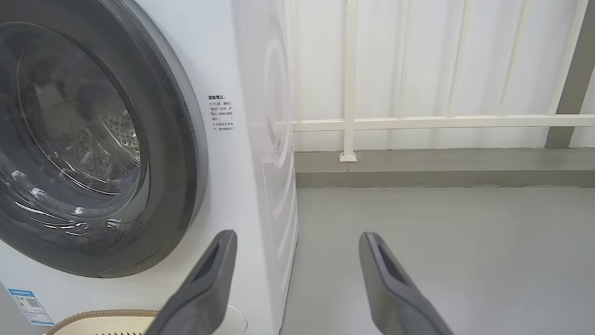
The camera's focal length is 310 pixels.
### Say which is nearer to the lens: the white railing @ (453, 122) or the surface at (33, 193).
The surface at (33, 193)

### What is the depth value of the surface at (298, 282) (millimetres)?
~724 mm

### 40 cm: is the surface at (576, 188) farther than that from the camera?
Yes

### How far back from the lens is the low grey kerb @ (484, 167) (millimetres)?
~1090 mm

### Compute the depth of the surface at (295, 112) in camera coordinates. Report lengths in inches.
~46.7 in

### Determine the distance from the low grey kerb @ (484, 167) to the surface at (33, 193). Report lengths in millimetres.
~1248 mm

